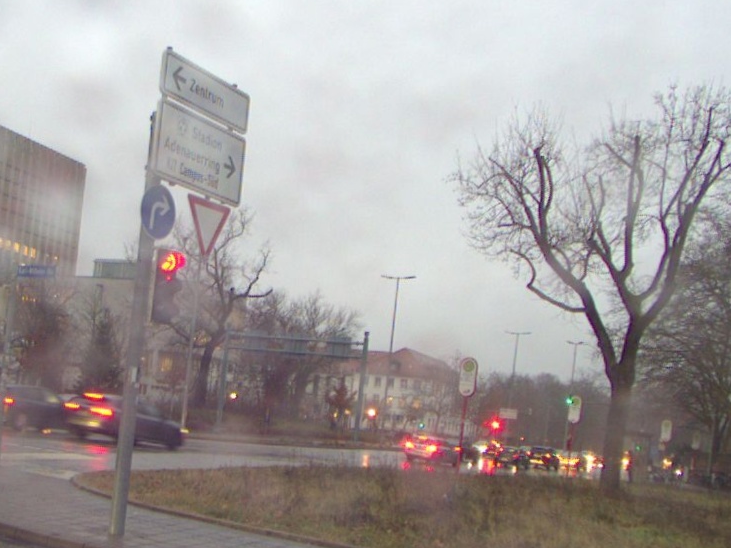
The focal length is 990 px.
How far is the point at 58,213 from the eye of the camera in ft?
35.6

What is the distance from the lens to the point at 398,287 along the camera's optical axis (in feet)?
248

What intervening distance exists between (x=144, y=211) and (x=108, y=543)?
3.53 metres

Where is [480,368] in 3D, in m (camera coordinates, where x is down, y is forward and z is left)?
(2.88, 31.93, -3.44)

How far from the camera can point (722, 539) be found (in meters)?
16.9

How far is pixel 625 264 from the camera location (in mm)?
27637

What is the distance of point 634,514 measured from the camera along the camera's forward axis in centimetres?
2067

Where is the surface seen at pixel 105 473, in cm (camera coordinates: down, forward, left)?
(322, 1617, 439)

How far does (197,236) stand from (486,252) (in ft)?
54.7

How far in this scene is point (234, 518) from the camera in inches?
496

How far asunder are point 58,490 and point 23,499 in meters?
1.59

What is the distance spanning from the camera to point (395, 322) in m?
75.1

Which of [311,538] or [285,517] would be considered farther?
[285,517]

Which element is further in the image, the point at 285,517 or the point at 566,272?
the point at 566,272

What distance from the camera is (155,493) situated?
46.6 ft

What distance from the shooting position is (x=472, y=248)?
26.3m

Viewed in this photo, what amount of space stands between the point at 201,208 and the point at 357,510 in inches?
210

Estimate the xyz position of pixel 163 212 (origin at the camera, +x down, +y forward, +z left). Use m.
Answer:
(-0.69, 11.10, 2.27)

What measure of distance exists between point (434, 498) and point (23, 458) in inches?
302

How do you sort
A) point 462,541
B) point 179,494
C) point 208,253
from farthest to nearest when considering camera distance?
point 179,494
point 462,541
point 208,253

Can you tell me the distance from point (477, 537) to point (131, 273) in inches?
224

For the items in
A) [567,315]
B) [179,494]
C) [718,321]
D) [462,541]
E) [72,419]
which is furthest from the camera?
[718,321]

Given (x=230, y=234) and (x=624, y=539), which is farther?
(x=624, y=539)
